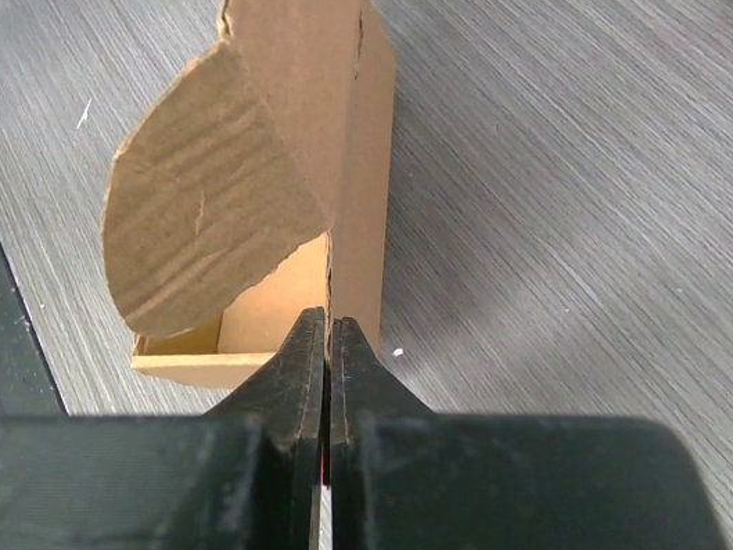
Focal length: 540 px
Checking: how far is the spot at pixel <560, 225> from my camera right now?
Depth: 270 mm.
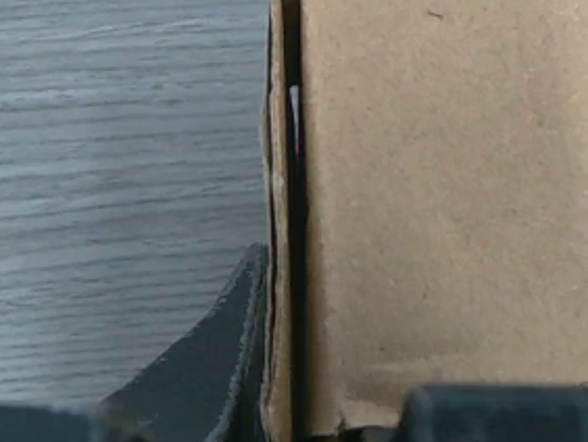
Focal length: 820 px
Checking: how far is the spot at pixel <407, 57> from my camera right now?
Depth: 80 mm.
